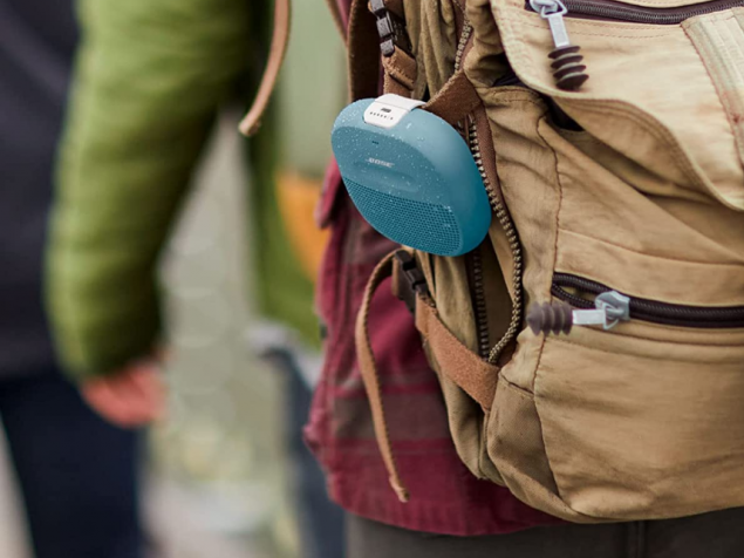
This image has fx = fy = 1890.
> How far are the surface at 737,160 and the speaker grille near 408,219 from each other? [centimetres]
21.6 cm
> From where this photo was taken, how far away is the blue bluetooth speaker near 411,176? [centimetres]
114.7 cm
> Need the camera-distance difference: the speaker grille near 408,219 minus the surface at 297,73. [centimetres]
-67.7 cm
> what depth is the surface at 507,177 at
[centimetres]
114.8 cm
